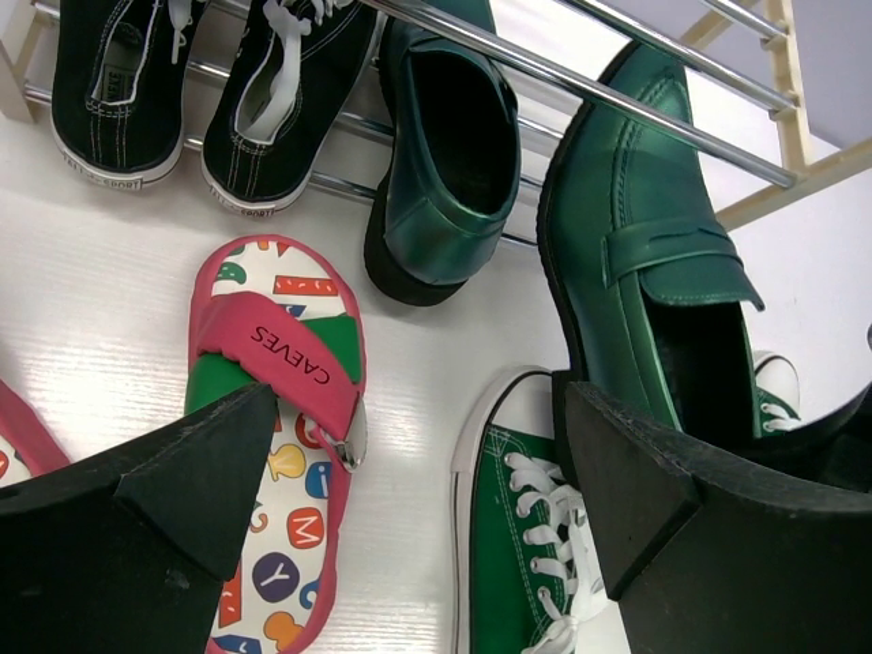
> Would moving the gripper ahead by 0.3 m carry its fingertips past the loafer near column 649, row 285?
Yes.
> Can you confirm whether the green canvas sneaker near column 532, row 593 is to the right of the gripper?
Yes.
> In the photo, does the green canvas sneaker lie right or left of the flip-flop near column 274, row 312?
Right.
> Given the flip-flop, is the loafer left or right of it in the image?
Right.
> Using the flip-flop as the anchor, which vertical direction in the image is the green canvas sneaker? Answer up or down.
Down.
